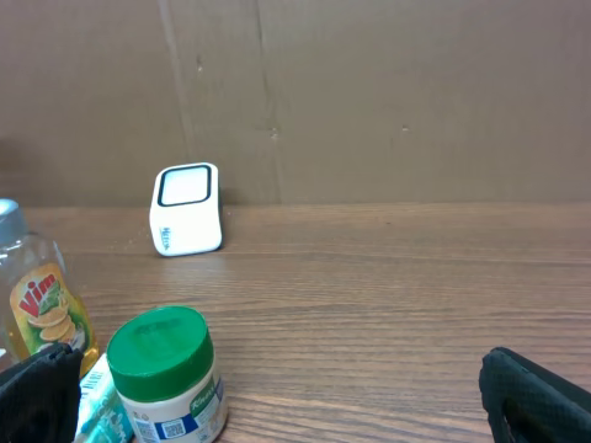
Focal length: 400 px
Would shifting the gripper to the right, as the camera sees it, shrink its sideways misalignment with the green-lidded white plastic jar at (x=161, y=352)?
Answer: No.
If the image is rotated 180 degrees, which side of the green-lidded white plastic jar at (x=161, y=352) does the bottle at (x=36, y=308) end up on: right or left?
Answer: Right.
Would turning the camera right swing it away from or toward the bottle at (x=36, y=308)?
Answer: Away from.
